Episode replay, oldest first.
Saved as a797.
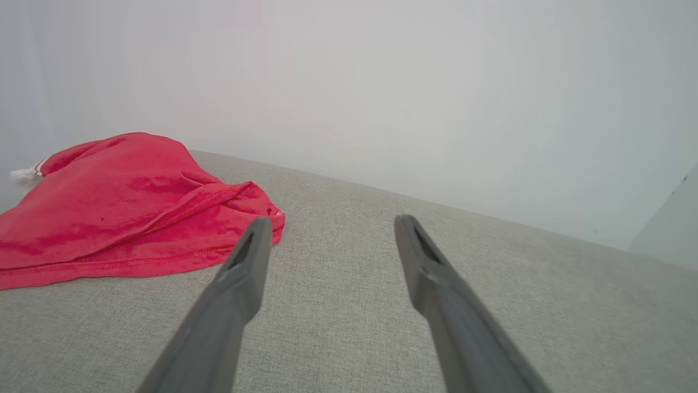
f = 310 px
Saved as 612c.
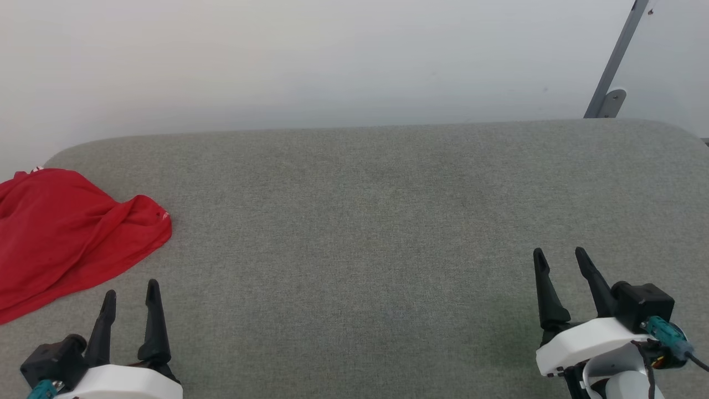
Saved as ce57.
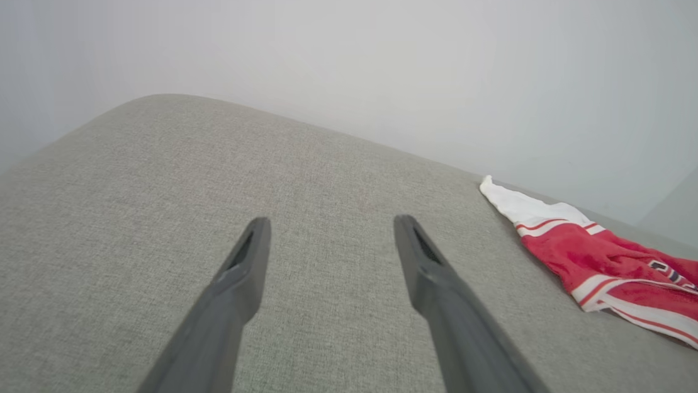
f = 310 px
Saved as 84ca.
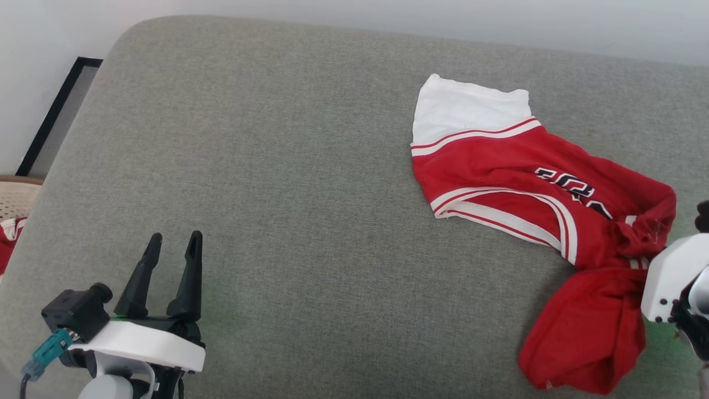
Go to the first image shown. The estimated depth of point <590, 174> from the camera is 0.66 m.
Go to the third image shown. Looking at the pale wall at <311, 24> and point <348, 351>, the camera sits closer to point <348, 351>.
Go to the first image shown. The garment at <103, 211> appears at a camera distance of 0.27 m.
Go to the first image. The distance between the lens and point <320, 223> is 0.36 m.
